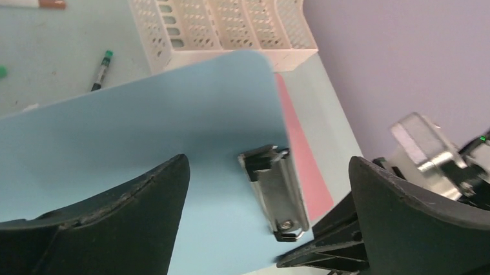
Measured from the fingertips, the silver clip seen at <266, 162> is 0.7 cm away.
